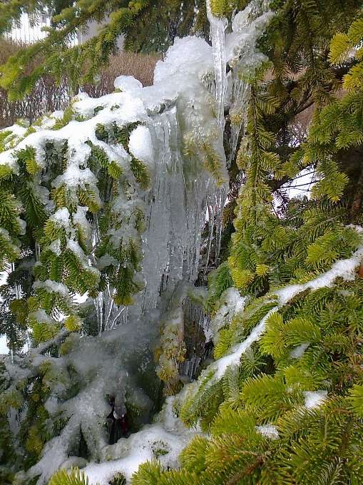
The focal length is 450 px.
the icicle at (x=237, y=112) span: 8.3 inches
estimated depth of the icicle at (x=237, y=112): 36.9 inches
